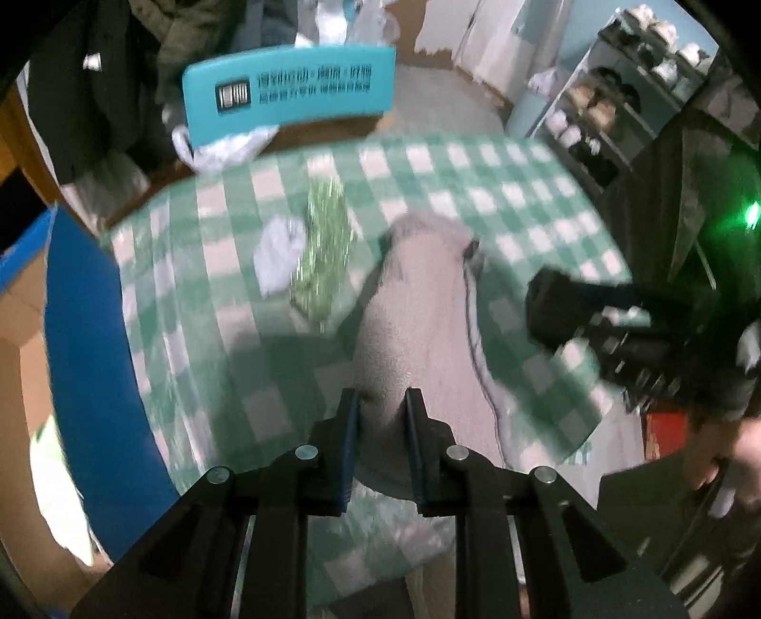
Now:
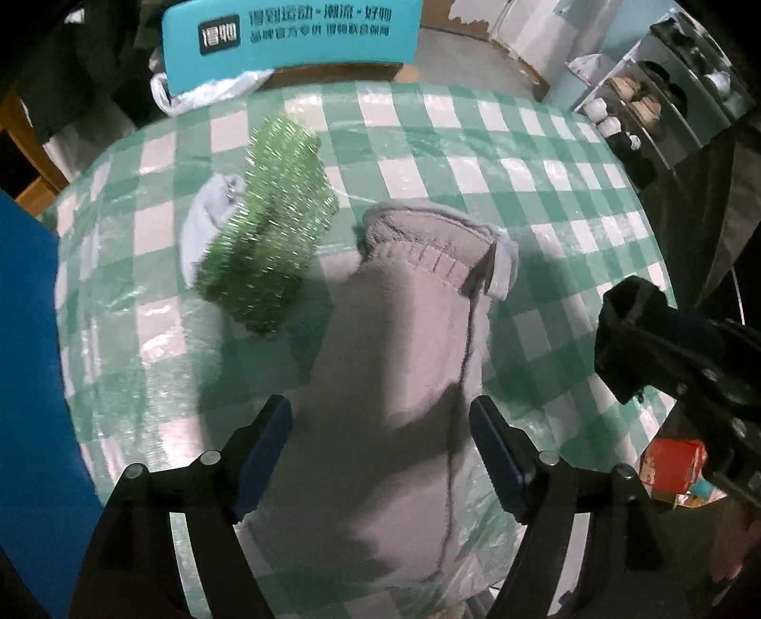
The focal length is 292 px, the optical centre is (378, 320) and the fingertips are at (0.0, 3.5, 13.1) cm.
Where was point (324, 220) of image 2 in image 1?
[349, 247]
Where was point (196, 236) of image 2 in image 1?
[270, 262]
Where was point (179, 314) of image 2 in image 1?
[252, 316]
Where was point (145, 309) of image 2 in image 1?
[223, 313]
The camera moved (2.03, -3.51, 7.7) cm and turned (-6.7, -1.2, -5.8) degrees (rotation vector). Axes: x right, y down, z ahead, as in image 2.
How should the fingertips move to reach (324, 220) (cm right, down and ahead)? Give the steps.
In image 1: (349, 247)
Lens distortion: small
With the camera's turn undone = (349, 247) rotated by (6.7, 1.2, 5.8) degrees = (364, 207)
Disparity in x = 364 - 324 = 40 px
Pixels from centre = 364 - 378 = -14 px
Depth = (focal length × move right - pixels from centre × move ahead) / disparity = (292 × 2.03 - (-14) × 7.7) / 40 = (592.76 - (-107.8)) / 40 = 700.56 / 40 = 17.5 cm
Right of the camera ≈ -3.5 cm
Down from the camera ≈ -6.3 cm
Offset = (right, down, depth) - fingertips = (-3.5, -6.3, 17.5) - (0.0, 3.5, 13.1) = (-3.5, -9.8, 4.4) cm
Is that point where the fingertips would close? no
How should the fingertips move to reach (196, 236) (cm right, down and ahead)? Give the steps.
In image 1: (270, 262)
Lens distortion: too large to triangulate
Estimated depth ≈ 11.7 cm
Right of the camera ≈ -8.8 cm
Down from the camera ≈ -4.1 cm
Offset = (right, down, depth) - fingertips = (-8.8, -4.1, 11.7) - (0.0, 3.5, 13.1) = (-8.8, -7.6, -1.4) cm
Is that point where the fingertips would close? no
